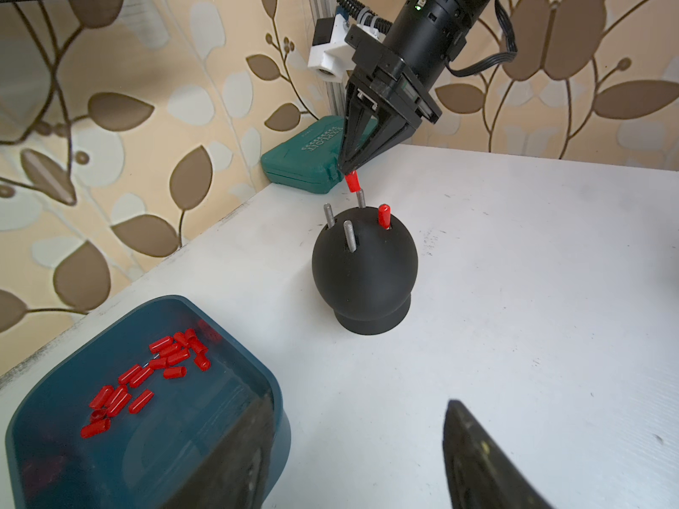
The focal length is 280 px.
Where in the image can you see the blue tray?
[233,366]

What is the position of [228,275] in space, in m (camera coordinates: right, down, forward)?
(-0.172, 0.031, 0.456)

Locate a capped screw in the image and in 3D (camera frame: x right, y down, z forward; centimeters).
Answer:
(384, 215), at (4.4, -3.5, 27.2)

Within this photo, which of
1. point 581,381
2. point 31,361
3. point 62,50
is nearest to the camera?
point 581,381

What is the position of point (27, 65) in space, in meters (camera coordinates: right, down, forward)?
(-0.378, -0.216, 0.370)

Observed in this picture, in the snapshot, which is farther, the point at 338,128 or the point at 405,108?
the point at 338,128

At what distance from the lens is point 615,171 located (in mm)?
432

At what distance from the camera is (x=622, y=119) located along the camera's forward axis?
0.455 meters

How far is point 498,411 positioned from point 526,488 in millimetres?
222

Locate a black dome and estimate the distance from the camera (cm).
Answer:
(365, 272), 26.3 cm

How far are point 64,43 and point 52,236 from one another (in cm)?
23.9

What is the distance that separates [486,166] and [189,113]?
21.65 inches

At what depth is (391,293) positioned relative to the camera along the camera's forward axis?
26.9cm

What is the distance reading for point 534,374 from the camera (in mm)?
254

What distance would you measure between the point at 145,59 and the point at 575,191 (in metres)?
0.693

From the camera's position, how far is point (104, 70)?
0.423m

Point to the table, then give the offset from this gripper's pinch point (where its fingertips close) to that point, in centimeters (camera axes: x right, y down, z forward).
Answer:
[546,309], offset (22.0, 0.6, 20.0)

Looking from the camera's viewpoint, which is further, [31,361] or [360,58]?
[31,361]

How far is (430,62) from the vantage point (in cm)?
24.4

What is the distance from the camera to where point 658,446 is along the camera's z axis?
19.9cm

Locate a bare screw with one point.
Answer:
[329, 215]

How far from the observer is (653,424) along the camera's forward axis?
208mm
